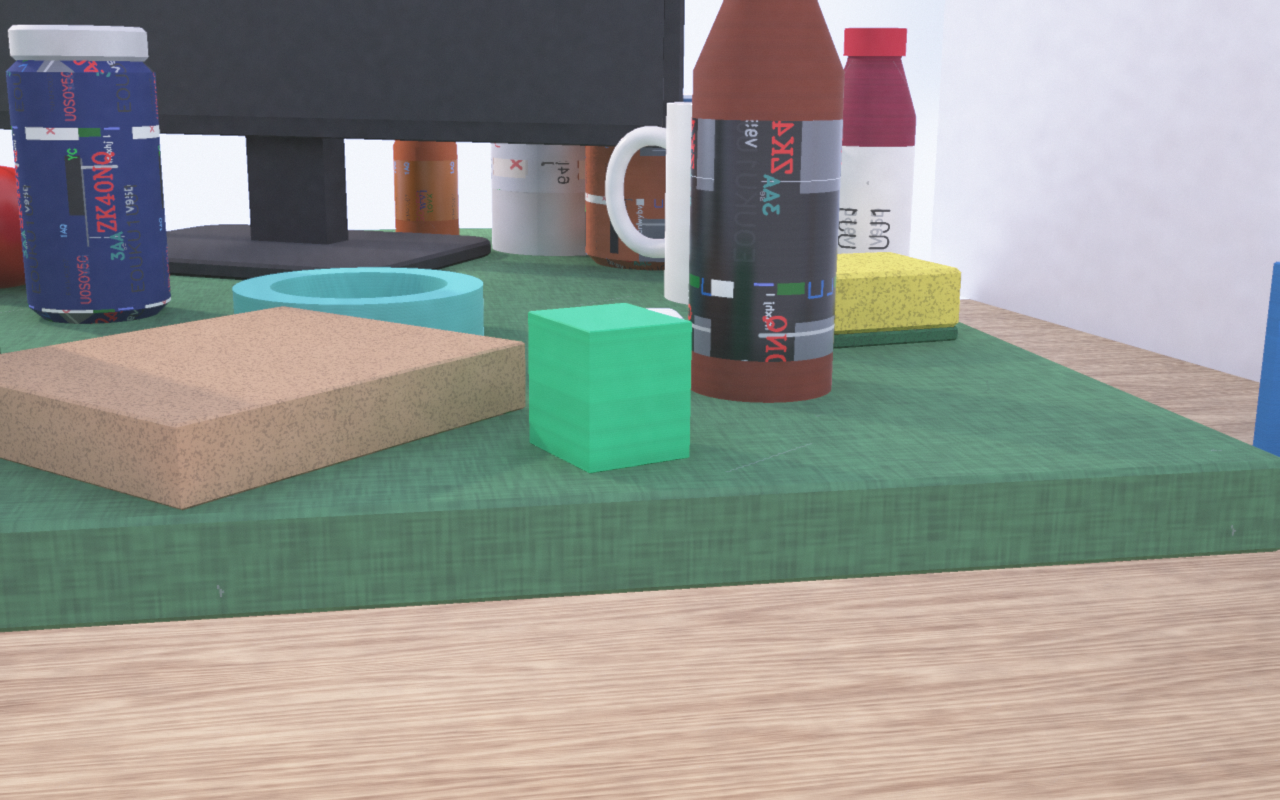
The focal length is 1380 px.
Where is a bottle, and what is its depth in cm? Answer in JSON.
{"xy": [426, 187], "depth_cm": 93.5}
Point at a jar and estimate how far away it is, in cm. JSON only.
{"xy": [88, 173], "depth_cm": 61.7}
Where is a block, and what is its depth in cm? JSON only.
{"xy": [609, 385], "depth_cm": 40.4}
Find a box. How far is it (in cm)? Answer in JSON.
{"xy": [245, 399], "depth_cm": 39.2}
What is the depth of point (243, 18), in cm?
82.5
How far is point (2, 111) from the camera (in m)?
0.900
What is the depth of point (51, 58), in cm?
60.7
